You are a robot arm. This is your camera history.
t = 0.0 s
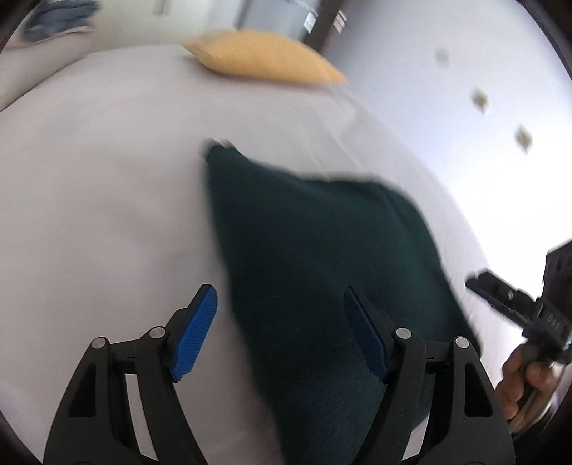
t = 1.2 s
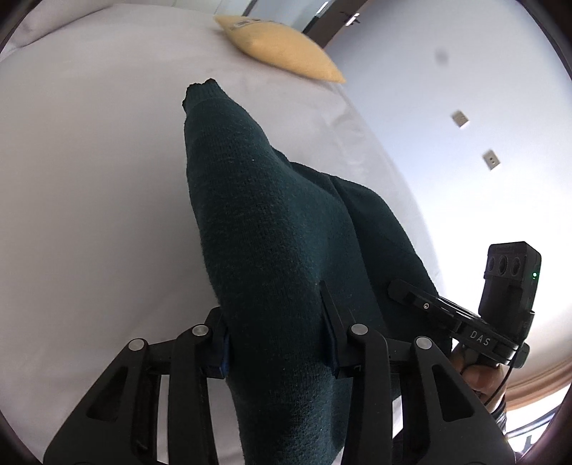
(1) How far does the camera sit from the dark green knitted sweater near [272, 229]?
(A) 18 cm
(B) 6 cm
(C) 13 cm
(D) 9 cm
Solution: D
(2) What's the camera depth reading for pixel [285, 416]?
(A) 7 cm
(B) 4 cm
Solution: A
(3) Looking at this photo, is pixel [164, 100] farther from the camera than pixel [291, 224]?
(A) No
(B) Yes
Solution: B
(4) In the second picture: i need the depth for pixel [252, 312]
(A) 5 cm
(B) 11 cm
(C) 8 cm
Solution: C
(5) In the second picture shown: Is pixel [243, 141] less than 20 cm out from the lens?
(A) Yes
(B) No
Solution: A
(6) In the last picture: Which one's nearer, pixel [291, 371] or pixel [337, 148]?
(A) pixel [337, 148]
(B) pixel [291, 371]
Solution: B
